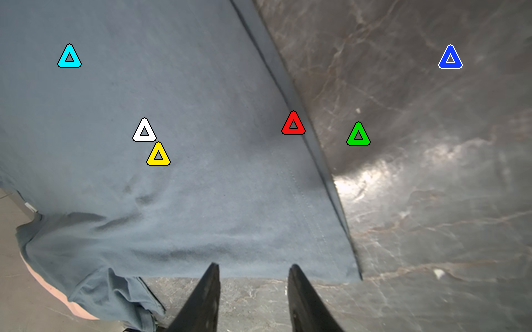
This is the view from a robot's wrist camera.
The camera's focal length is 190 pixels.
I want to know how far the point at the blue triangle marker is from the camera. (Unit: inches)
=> 2.9 inches.
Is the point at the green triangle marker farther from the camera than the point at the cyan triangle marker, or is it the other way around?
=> The point at the cyan triangle marker.
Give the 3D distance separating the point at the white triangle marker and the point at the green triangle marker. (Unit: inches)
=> 6.2 inches.
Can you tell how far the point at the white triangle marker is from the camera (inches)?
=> 6.1 inches.
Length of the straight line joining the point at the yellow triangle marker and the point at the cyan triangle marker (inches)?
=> 4.0 inches.
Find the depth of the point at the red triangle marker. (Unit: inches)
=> 4.3 inches.
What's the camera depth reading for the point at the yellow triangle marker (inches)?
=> 6.3 inches.
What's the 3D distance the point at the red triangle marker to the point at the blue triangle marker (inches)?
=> 2.6 inches.
